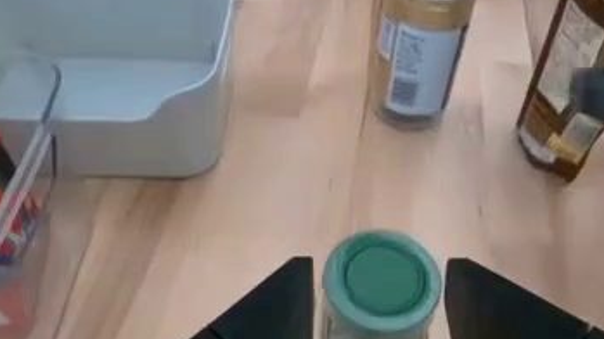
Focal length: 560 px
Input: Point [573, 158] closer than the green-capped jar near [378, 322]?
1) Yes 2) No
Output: 2)
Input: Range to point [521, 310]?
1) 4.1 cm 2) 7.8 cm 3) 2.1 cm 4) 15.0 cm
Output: 2)
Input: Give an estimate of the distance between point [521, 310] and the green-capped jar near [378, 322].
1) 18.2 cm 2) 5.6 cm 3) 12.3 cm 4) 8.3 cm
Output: 3)
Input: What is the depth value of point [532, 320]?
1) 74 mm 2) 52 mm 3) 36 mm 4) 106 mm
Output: 1)
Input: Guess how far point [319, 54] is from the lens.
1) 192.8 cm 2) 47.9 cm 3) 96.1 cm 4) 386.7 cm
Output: 2)
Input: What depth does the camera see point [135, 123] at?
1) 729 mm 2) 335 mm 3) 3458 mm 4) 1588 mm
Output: 2)
